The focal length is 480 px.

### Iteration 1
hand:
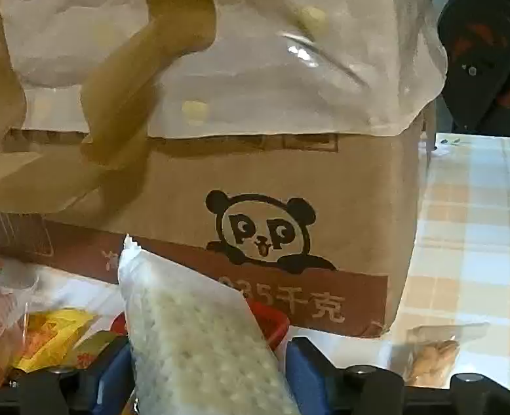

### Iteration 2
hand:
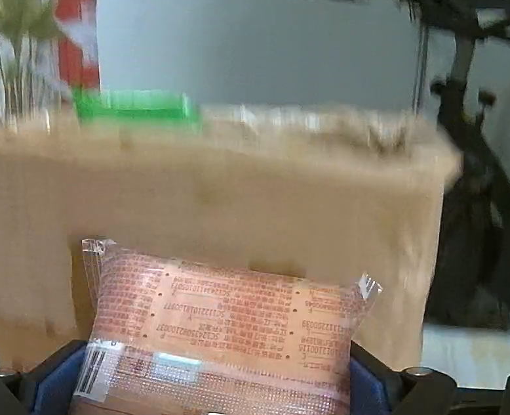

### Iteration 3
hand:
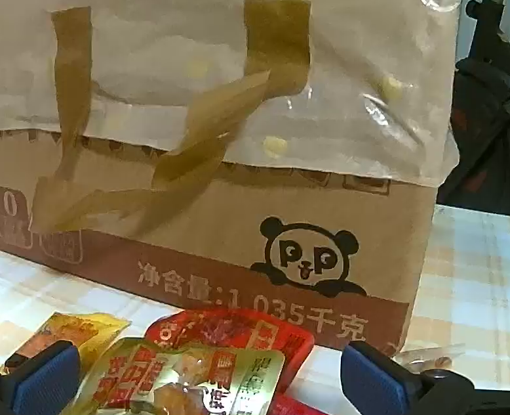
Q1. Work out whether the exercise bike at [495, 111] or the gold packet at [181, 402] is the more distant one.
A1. exercise bike

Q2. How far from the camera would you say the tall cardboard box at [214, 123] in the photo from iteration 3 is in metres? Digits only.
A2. 0.211

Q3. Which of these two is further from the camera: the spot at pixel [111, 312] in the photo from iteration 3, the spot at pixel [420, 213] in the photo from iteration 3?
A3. spot at pixel [111, 312] in the photo from iteration 3

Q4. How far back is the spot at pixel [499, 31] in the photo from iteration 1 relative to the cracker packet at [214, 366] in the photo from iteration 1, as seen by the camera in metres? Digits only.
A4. 0.972

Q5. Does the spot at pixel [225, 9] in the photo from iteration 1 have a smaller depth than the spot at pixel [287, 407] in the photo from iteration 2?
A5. no

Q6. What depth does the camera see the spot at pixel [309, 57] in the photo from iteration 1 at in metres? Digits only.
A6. 0.149

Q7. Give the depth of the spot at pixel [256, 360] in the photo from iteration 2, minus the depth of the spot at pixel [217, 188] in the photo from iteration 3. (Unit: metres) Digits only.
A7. -0.111

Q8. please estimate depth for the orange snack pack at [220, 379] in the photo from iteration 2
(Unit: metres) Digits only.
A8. 0.115

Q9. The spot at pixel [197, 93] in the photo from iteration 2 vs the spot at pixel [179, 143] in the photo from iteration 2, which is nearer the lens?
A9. spot at pixel [179, 143] in the photo from iteration 2

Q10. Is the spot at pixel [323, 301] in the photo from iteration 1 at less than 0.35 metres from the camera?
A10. yes

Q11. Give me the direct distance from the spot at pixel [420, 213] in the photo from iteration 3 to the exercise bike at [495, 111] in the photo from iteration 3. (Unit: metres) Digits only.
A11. 1.118

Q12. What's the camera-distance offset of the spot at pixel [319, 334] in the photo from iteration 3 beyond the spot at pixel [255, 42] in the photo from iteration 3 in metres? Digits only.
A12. 0.038

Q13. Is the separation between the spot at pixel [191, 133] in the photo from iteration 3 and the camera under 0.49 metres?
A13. yes

